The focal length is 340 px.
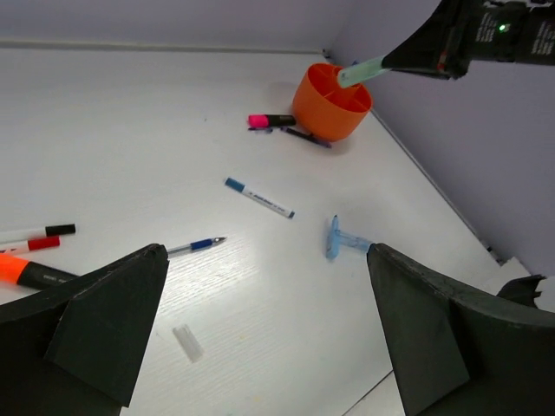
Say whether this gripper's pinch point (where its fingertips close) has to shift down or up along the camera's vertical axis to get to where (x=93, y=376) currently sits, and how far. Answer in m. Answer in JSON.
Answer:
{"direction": "down", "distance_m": 0.029}

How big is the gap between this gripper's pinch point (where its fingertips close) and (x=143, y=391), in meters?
0.293

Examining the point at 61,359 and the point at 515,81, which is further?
the point at 515,81

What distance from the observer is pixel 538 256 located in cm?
71.5

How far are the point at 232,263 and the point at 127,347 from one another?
0.357 metres

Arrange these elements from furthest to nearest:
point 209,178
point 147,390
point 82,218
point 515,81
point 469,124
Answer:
point 469,124
point 515,81
point 209,178
point 82,218
point 147,390

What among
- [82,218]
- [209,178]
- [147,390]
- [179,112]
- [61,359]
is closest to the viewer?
[61,359]

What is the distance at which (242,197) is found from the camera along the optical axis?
1.776ft

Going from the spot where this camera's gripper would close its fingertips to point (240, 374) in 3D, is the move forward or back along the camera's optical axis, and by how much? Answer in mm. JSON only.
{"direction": "forward", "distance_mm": 244}

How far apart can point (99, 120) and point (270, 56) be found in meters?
0.464

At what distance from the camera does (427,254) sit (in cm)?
64.3

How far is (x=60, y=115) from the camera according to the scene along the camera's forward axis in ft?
1.614

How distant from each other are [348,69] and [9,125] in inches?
18.81

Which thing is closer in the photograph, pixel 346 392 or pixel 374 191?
pixel 346 392

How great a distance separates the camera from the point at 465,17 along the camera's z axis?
15.06 inches

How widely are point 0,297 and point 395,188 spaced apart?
66.8cm

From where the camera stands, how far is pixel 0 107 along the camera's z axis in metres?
0.462

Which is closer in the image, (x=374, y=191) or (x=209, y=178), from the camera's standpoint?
(x=209, y=178)

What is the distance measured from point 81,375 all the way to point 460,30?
471 mm

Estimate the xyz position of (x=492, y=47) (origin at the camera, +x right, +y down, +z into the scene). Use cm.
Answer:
(24.0, -18.8, 38.0)

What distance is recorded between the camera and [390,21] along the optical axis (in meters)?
0.833

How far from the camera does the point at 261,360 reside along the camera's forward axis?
411mm

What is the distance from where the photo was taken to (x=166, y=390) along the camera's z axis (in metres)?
0.356

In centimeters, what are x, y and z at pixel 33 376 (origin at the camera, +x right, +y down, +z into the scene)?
(-5.2, 3.5, 7.1)

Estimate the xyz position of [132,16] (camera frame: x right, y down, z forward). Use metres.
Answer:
(-0.277, -0.368, 0.629)

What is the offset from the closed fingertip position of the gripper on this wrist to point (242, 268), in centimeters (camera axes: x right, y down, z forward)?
(-4.6, 6.0, 32.2)

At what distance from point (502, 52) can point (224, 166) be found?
0.403m
